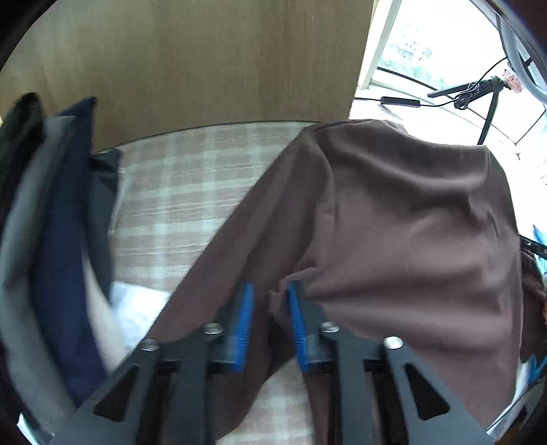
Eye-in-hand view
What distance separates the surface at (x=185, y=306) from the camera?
124 mm
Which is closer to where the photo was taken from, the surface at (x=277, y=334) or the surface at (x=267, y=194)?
the surface at (x=277, y=334)
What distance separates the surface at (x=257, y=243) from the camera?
145 mm
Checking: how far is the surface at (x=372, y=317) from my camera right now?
125 mm
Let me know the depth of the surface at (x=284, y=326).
121 mm
